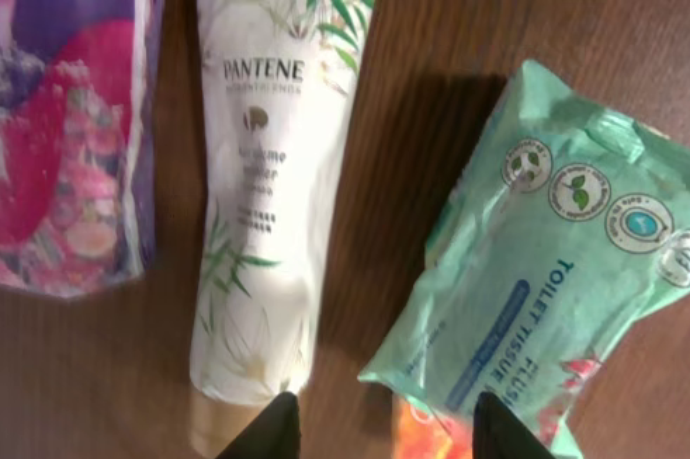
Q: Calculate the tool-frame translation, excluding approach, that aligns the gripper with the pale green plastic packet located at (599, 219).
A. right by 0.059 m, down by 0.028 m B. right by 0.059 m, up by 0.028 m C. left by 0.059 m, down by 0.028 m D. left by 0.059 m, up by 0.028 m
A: B. right by 0.059 m, up by 0.028 m
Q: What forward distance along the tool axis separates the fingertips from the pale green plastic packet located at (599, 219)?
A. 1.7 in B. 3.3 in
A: A. 1.7 in
